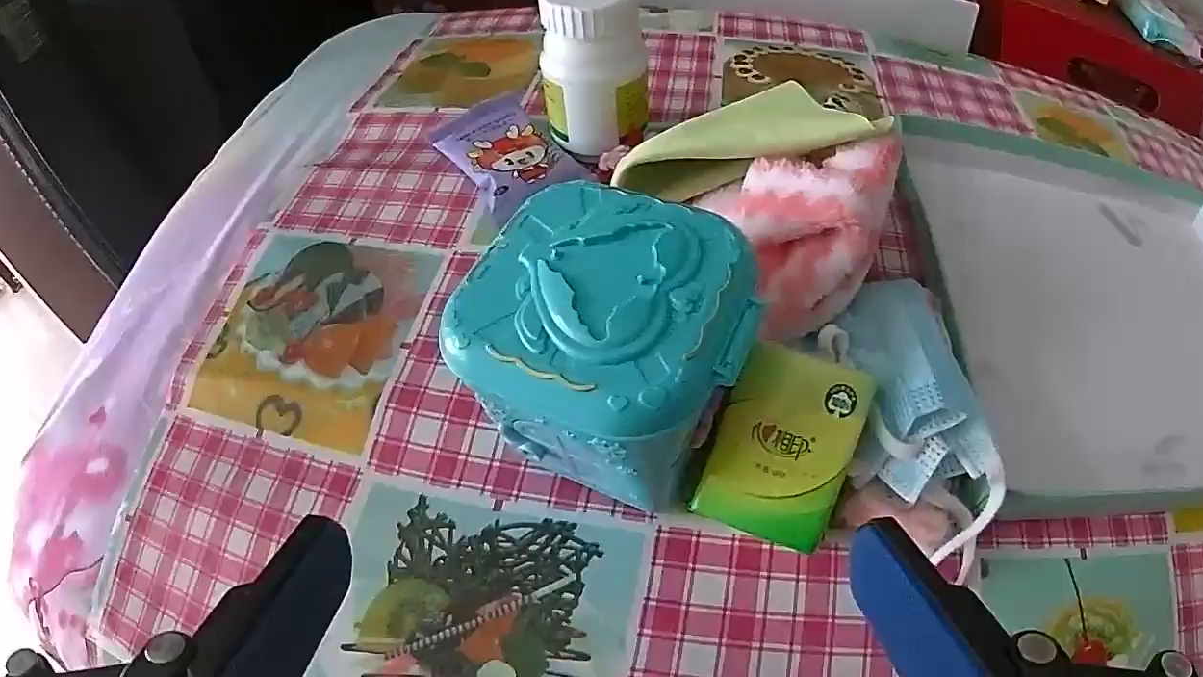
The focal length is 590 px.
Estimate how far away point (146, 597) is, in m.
0.195
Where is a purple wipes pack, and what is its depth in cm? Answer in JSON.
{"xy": [501, 153], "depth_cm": 31.9}
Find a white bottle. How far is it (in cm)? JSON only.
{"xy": [588, 67], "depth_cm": 27.3}
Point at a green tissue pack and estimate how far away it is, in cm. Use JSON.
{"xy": [780, 451], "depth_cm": 18.3}
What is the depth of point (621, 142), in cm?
31.4
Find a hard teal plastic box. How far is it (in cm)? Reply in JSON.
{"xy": [599, 318], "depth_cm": 15.4}
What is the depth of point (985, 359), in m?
0.225
